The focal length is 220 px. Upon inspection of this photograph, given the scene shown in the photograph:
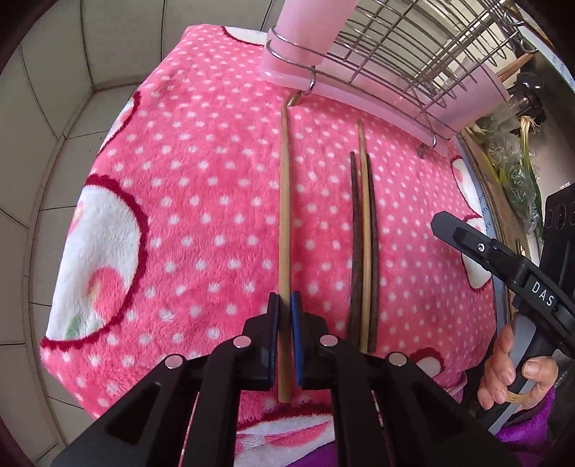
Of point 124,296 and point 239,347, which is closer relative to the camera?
point 239,347

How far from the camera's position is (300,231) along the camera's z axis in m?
0.153

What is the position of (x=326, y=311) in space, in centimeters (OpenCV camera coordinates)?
(2.7, 4.5, 14.2)

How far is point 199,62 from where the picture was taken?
16.5 cm

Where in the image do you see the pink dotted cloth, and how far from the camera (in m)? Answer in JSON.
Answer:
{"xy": [201, 201], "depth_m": 0.136}

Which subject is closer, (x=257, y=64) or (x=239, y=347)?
(x=239, y=347)

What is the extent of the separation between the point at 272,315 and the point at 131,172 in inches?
5.11

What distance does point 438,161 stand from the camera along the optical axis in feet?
0.869

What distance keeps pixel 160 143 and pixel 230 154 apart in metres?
0.056

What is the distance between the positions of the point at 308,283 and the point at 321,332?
5.8 centimetres

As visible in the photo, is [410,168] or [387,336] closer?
[387,336]

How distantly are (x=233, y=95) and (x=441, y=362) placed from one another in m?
0.332

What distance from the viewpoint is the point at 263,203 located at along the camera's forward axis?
0.491 feet

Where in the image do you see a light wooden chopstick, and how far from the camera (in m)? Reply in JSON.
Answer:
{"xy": [285, 223], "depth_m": 0.144}

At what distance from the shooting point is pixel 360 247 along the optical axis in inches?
6.41

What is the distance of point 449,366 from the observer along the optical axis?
162 millimetres

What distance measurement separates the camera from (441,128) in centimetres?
20.4

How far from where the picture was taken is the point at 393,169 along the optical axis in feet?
0.695

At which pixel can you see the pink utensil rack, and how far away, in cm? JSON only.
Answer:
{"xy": [359, 83], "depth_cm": 17.6}

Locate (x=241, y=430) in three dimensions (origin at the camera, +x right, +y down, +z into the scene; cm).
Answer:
(-2.5, 10.8, 9.3)
